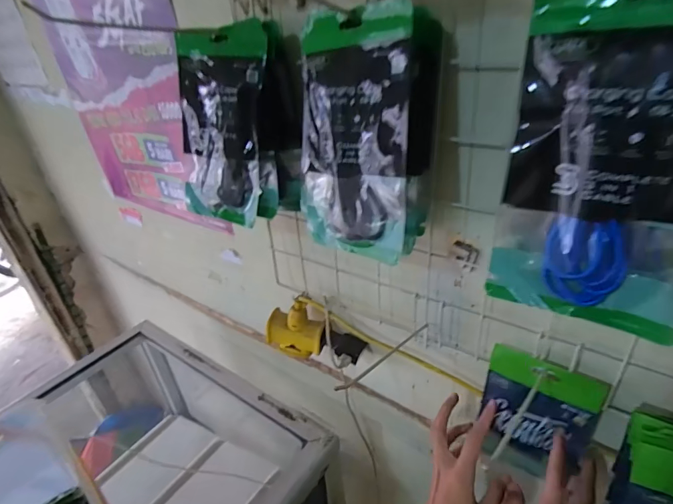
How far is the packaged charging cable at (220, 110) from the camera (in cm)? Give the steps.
Endpoints: (223, 26), (236, 224)
True span ~ 20.7 cm
Span in pixels = sqrt((236 - 223)**2 + (224 - 26)**2) = 198 px
Focal length ~ 390 px
Distance from the camera = focal length * true span / span in pixels = 390 * 20.7 / 198 = 40.8 cm
